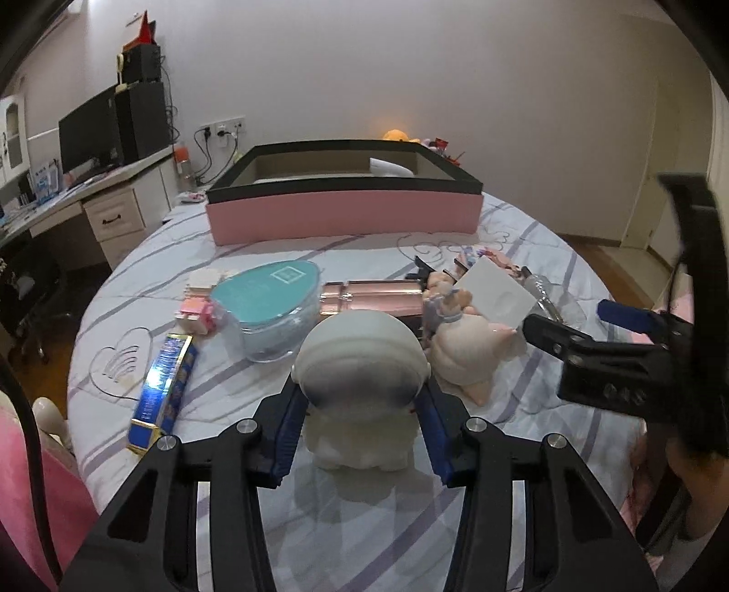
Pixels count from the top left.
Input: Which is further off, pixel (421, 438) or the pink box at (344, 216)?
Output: the pink box at (344, 216)
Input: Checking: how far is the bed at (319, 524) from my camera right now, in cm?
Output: 8.6 centimeters
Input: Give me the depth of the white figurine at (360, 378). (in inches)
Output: 3.4 inches
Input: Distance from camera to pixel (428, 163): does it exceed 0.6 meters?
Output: no
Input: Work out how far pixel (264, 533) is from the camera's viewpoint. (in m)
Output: 0.080 meters
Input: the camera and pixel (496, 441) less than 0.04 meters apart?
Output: no
